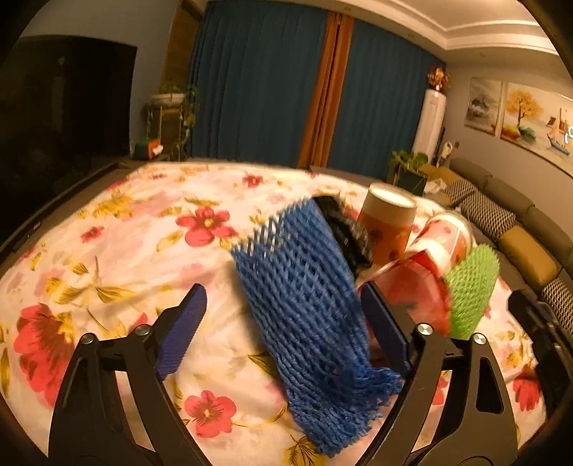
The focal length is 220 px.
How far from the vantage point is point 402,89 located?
2.276 meters

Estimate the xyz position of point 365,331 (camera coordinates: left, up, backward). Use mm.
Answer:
(-46, -59, -110)

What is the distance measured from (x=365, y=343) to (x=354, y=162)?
3067 mm

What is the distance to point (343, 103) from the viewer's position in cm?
244.3

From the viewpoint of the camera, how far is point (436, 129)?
2277 millimetres

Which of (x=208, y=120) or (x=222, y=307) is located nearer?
(x=222, y=307)

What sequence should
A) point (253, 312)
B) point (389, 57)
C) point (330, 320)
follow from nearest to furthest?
point (330, 320) < point (253, 312) < point (389, 57)

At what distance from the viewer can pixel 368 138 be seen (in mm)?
2676

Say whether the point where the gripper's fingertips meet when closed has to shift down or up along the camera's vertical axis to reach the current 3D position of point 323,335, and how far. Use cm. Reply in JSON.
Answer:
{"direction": "down", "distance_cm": 2.5}

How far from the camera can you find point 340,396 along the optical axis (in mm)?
94

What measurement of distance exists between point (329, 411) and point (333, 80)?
3.032m

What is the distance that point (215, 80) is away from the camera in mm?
2196

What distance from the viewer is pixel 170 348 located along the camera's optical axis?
0.067 meters

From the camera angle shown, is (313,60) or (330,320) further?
(313,60)

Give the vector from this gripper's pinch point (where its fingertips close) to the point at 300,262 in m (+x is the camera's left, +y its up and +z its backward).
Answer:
(-0.010, 0.013, -0.007)

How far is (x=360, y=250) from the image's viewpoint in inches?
5.60

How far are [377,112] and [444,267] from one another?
305.1 centimetres

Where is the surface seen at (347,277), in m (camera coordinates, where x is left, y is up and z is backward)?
(-0.038, -0.029, -0.126)

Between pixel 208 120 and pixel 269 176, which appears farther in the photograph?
pixel 208 120

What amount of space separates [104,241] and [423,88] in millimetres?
3660

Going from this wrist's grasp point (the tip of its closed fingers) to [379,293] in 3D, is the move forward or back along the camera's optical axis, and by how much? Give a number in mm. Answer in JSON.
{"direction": "back", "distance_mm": 36}

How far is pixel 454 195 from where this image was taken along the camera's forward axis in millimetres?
1724

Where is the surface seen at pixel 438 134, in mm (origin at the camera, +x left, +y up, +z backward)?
(-2181, 1339, -2322)

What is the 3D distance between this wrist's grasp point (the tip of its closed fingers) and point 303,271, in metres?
0.014

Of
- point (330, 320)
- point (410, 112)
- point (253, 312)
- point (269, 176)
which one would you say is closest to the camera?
point (330, 320)

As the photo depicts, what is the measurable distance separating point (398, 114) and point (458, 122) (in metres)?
0.937

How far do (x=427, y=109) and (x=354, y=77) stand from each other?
1128 mm
